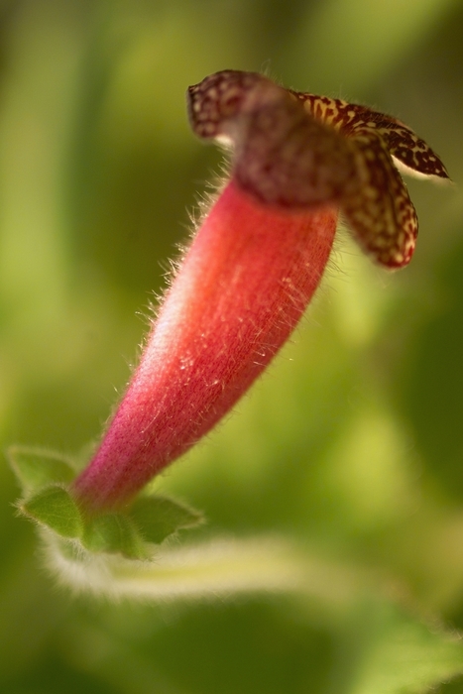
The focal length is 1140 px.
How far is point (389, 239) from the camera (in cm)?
8.1
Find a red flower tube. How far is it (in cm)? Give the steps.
Pixel: (253, 264)
Edges: (104, 508), (348, 106)
Span in pixels = sqrt((348 - 104)**2 + (508 - 106)**2) = 470 px
Real span ~ 3.4 cm
Depth = focal length * real span / span in pixels = 1140 * 3.4 / 470 = 8.2 cm
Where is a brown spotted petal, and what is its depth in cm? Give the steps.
Pixel: (382, 126)
Edges: (292, 92), (447, 173)
Span in pixels = sqrt((447 - 292)**2 + (173 - 92)**2) = 175 px
Real span ~ 1.4 cm
Depth = focal length * real span / span in pixels = 1140 * 1.4 / 175 = 9.1 cm
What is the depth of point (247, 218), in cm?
8.0
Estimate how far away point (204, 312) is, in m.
0.083
